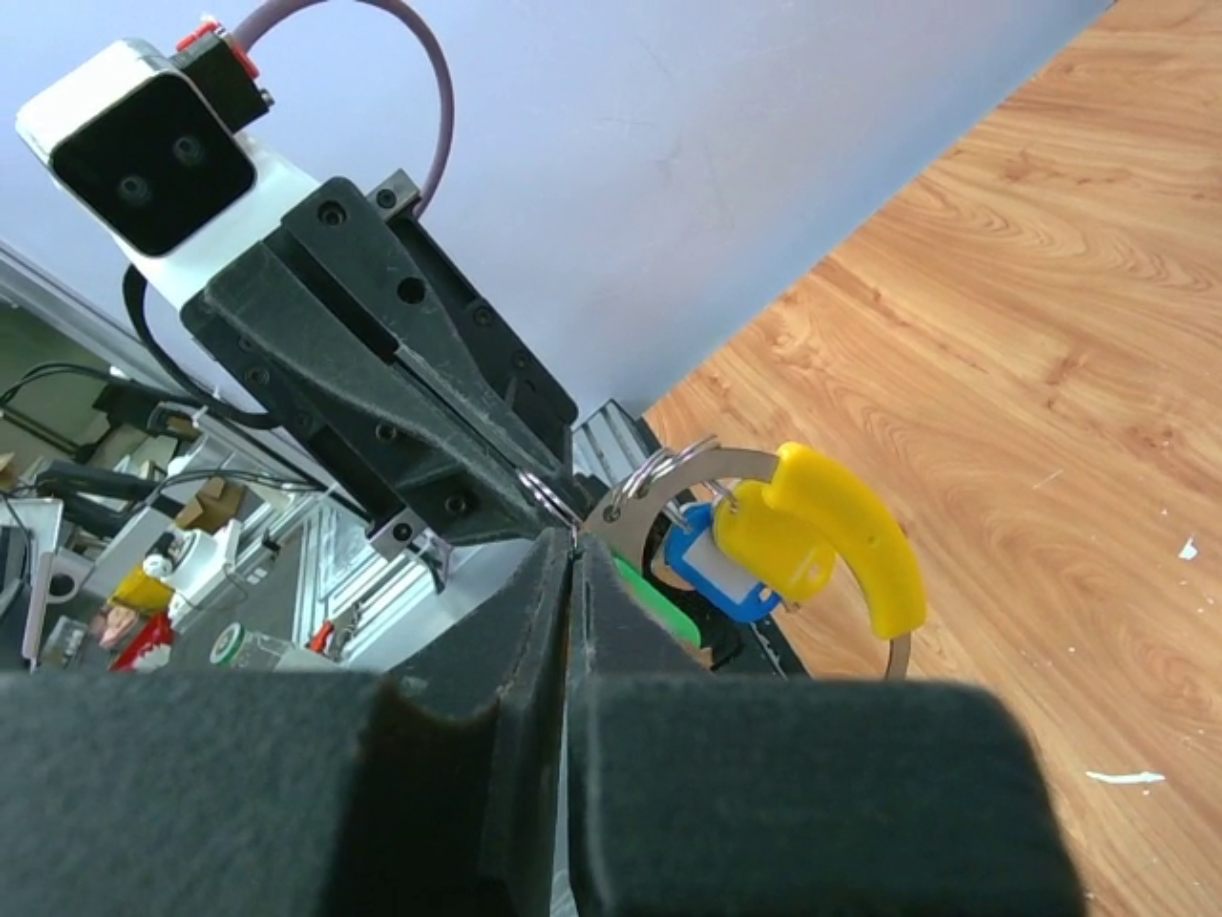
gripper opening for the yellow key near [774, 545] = 17 mm
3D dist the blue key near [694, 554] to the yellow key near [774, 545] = 19 mm
